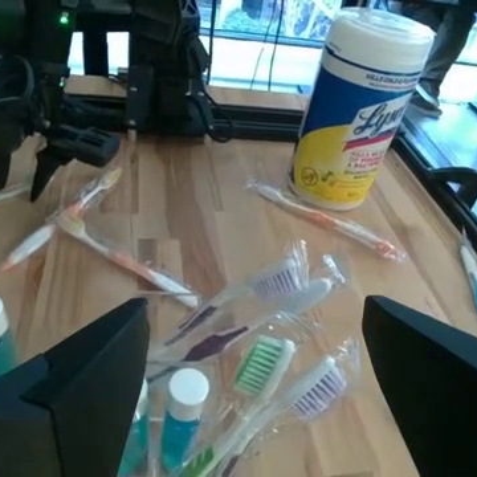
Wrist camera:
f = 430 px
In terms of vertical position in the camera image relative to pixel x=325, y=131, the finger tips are further down.
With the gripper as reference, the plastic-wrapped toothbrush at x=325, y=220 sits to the right.
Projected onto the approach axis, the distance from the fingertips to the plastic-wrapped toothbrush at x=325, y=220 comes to 40 cm.
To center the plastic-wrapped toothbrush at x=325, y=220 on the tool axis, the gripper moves 11 cm to the right and 11 cm down.
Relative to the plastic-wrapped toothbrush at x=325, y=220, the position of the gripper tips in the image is lower.
